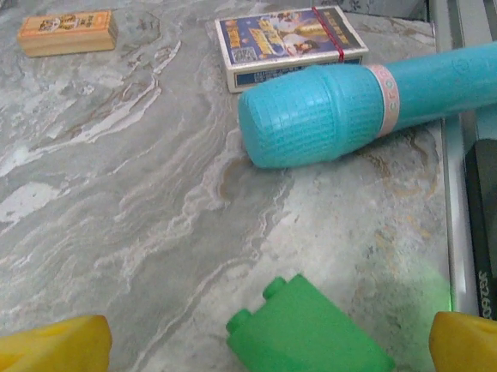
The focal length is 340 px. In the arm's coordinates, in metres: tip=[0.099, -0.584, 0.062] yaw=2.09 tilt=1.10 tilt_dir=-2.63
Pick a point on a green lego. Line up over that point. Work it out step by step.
Green lego: pixel (310, 351)
Going straight down, the gripper lands at: (267, 341)
Offset right in the picture ≈ 0.012 m
Offset up in the picture ≈ -0.002 m
Picture right, in the arm's axes = (cos(yaw), sin(yaw)) = (cos(2.09), sin(2.09)) = (-0.496, 0.868)
Picture up, in the arm's axes = (-sin(yaw), cos(yaw)) = (-0.868, -0.496)
Move = offset right · picture right + offset up · picture up = 0.012 · (-0.496, 0.868) + (-0.002) · (-0.868, -0.496) = (-0.004, 0.011) m
Target = tip + move = (0.099, -0.584) + (-0.004, 0.011) = (0.095, -0.573) m
Length of the move = √((-0.004)² + 0.011²) = 0.012 m
Lined up before moving (within 0.02 m)? 0.012 < 0.02, so yes
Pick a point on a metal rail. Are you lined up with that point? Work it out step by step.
Metal rail: pixel (452, 189)
Going straight down, the gripper lands at: (267, 341)
Offset right in the picture ≈ 0.094 m
Offset up in the picture ≈ 0.081 m
Picture right, in the arm's axes = (cos(yaw), sin(yaw)) = (cos(2.09), sin(2.09)) = (-0.496, 0.868)
Picture up, in the arm's axes = (-sin(yaw), cos(yaw)) = (-0.868, -0.496)
Move = offset right · picture right + offset up · picture up = 0.094 · (-0.496, 0.868) + 0.081 · (-0.868, -0.496) = (-0.117, 0.041) m
Target = tip + move = (0.099, -0.584) + (-0.117, 0.041) = (-0.018, -0.543) m
Length of the move = √((-0.117)² + 0.041²) = 0.124 m
Lined up (within 0.02 m)? 0.124 ≥ 0.02, so no
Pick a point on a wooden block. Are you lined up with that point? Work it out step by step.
Wooden block: pixel (67, 32)
Going straight down, the gripper lands at: (267, 341)
Offset right in the picture ≈ -0.136 m
Offset up in the picture ≈ 0.205 m
Picture right, in the arm's axes = (cos(yaw), sin(yaw)) = (cos(2.09), sin(2.09)) = (-0.496, 0.868)
Picture up, in the arm's axes = (-sin(yaw), cos(yaw)) = (-0.868, -0.496)
Move = offset right · picture right + offset up · picture up = -0.136 · (-0.496, 0.868) + 0.205 · (-0.868, -0.496) = (-0.110, -0.220) m
Target = tip + move = (0.099, -0.584) + (-0.110, -0.220) = (-0.011, -0.804) m
Length of the move = √((-0.110)² + (-0.220)²) = 0.246 m
Lined up (within 0.02 m)? 0.246 ≥ 0.02, so no
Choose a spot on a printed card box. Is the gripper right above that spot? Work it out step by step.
Printed card box: pixel (289, 44)
Going straight down, the gripper lands at: (267, 341)
Offset right in the picture ≈ 0.015 m
Offset up in the picture ≈ 0.181 m
Picture right, in the arm's axes = (cos(yaw), sin(yaw)) = (cos(2.09), sin(2.09)) = (-0.496, 0.868)
Picture up, in the arm's axes = (-sin(yaw), cos(yaw)) = (-0.868, -0.496)
Move = offset right · picture right + offset up · picture up = 0.015 · (-0.496, 0.868) + 0.181 · (-0.868, -0.496) = (-0.165, -0.077) m
Target = tip + move = (0.099, -0.584) + (-0.165, -0.077) = (-0.066, -0.661) m
Length of the move = √((-0.165)² + (-0.077)²) = 0.182 m
Lined up (within 0.02 m)? 0.182 ≥ 0.02, so no
